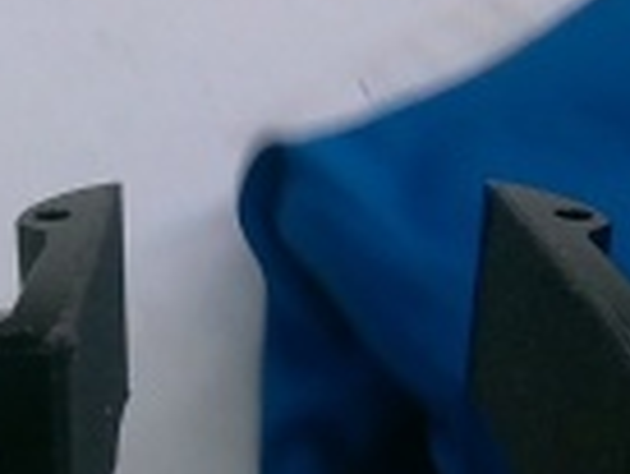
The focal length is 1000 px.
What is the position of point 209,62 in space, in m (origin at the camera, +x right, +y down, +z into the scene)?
(-0.021, -0.033, 0.190)

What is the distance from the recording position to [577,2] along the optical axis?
209 mm

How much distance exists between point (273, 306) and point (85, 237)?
6.5cm

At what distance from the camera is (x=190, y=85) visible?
0.611ft

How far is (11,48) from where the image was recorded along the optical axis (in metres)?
0.187

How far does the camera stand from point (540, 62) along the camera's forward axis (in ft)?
0.620

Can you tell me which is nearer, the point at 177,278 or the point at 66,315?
the point at 66,315

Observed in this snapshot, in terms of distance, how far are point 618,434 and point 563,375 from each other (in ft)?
0.036

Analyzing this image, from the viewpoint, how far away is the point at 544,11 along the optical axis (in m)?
0.206

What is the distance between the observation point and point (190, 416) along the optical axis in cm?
14.9

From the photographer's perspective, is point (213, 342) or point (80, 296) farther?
point (213, 342)

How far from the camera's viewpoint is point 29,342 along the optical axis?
0.078 metres

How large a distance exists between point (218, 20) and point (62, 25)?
0.031 m

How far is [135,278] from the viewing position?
0.531 feet

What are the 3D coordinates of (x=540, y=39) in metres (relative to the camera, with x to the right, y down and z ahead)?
(0.042, -0.038, 0.196)

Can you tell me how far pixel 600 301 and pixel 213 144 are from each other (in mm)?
104

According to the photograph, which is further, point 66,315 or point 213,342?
point 213,342

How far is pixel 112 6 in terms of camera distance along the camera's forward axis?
0.195m

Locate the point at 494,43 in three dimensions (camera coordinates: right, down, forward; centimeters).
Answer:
(3.4, -3.8, 20.0)

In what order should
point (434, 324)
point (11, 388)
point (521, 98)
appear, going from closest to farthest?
point (11, 388)
point (434, 324)
point (521, 98)

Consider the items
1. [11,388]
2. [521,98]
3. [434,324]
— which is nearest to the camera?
[11,388]

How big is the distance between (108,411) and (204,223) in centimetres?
7.5

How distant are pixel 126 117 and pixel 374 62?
0.049 metres
